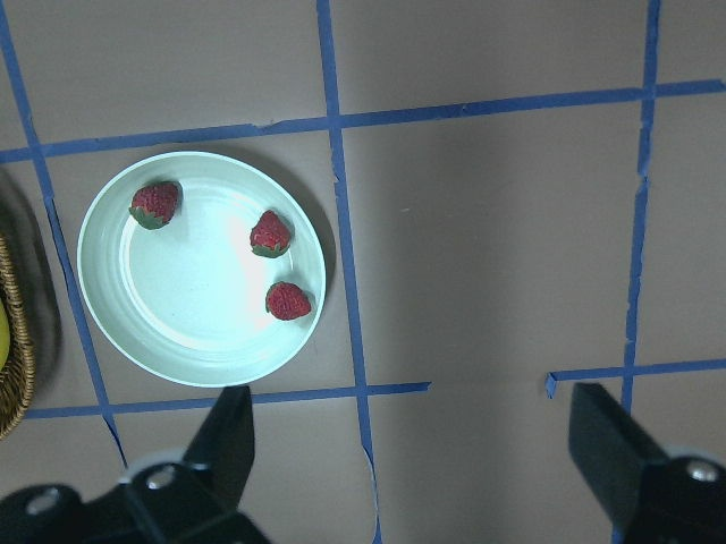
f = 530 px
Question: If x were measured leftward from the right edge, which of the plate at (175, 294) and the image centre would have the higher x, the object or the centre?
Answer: the object

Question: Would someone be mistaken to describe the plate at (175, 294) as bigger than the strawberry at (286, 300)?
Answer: no

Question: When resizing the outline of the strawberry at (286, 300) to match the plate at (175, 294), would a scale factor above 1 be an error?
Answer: no

